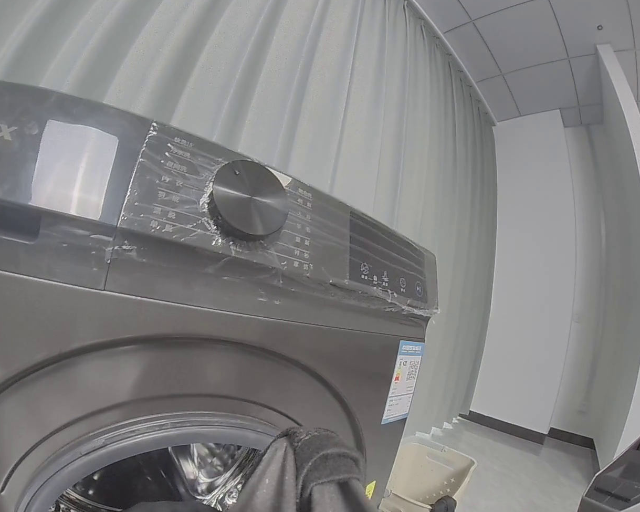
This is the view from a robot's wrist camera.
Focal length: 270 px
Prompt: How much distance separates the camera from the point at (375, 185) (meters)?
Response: 1.159m

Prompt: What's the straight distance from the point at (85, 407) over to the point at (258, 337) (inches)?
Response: 5.4in

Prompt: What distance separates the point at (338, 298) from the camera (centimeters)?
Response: 24.9cm

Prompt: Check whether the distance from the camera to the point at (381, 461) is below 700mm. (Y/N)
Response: Y

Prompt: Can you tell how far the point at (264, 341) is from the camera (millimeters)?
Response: 202mm

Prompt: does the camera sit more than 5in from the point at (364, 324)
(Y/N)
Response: Y

